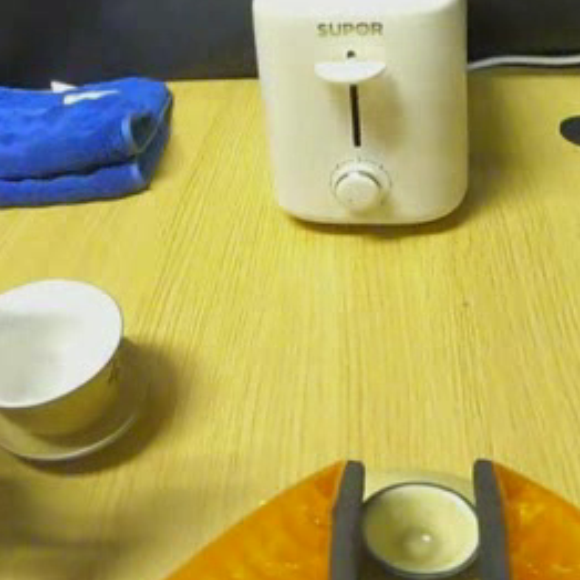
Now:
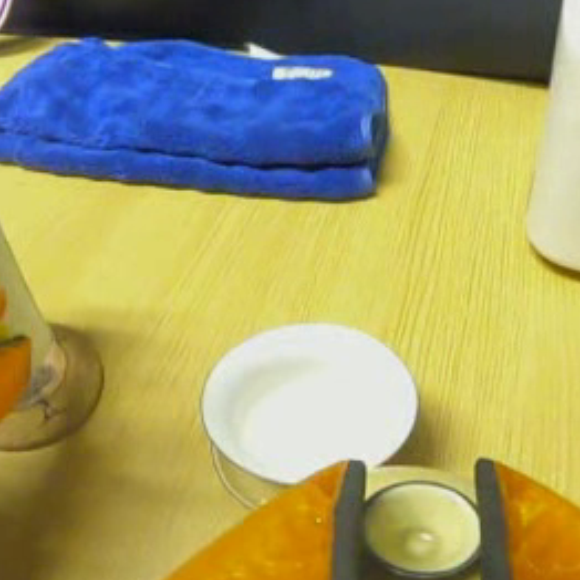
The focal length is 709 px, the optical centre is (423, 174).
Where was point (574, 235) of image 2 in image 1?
[305, 187]
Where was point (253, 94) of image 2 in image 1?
[44, 119]
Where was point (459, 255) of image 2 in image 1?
[218, 229]
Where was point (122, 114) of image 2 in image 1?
out of view
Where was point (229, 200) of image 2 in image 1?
[20, 213]
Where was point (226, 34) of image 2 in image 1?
[33, 77]
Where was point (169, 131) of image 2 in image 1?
out of view
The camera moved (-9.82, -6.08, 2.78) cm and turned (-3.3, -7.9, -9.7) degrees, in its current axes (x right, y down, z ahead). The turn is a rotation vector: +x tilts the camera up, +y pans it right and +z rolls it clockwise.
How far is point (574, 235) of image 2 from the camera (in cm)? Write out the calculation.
In image 1: (305, 187)
Lens distortion: too large to triangulate
Depth ≈ 40.6 cm
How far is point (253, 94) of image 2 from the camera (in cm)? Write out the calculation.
In image 1: (44, 119)
Lens distortion: too large to triangulate
Depth ≈ 55.1 cm
